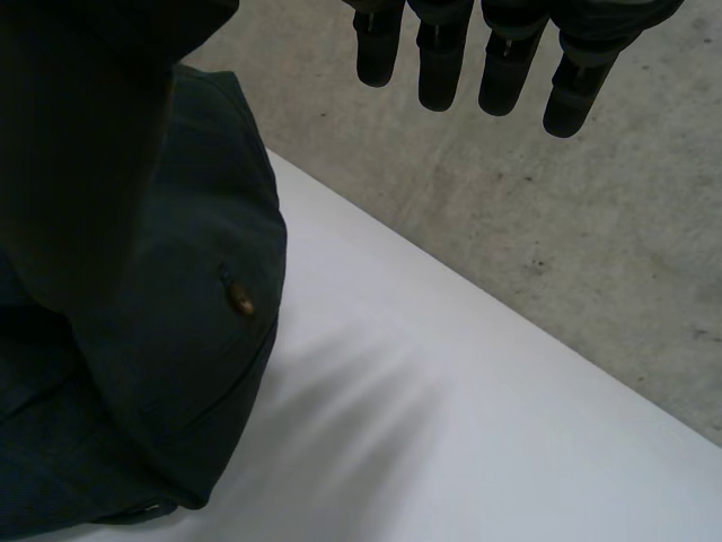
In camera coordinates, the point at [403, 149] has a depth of 0.678 meters.
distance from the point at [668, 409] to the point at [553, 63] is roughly 0.460 meters
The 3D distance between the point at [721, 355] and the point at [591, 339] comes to 0.137 meters.
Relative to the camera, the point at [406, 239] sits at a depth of 0.680 meters.
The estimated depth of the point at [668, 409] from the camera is 0.551 meters.
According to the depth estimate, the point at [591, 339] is 0.585 meters from the camera.
